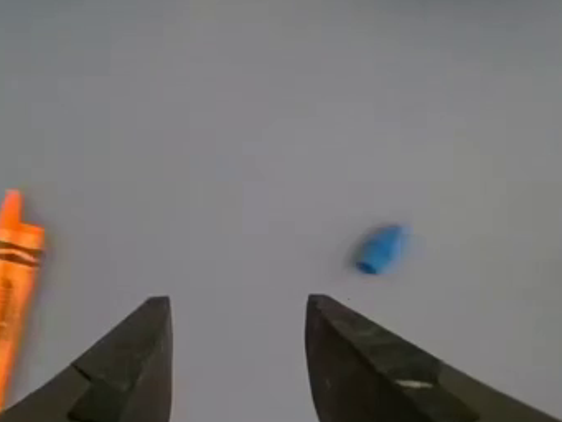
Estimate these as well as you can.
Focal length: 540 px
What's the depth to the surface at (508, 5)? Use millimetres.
Approximately 265 mm
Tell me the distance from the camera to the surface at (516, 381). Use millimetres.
Approximately 258 mm
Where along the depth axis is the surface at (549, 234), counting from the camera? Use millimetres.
Approximately 268 mm
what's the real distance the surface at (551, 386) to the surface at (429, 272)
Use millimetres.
Approximately 83 mm
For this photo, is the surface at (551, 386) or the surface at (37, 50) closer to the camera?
The surface at (37, 50)
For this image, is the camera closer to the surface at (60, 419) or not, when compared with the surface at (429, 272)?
Yep
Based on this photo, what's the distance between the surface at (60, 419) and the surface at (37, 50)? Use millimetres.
Approximately 171 mm
